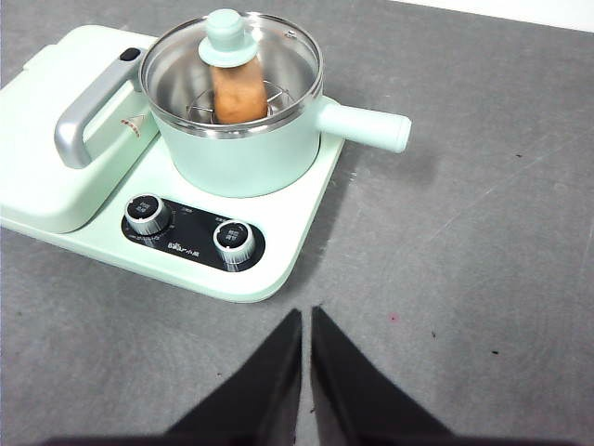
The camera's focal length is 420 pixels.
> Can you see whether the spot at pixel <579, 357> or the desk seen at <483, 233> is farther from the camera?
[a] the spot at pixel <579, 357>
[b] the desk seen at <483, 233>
b
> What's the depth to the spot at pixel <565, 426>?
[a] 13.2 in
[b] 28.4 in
a
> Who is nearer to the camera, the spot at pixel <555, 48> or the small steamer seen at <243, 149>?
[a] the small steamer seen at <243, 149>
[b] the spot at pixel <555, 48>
a
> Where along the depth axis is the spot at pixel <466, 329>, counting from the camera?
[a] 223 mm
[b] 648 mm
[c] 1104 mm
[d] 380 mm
d
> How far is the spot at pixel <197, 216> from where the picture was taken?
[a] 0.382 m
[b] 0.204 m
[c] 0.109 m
a
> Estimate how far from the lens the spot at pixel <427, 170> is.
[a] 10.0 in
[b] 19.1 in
b
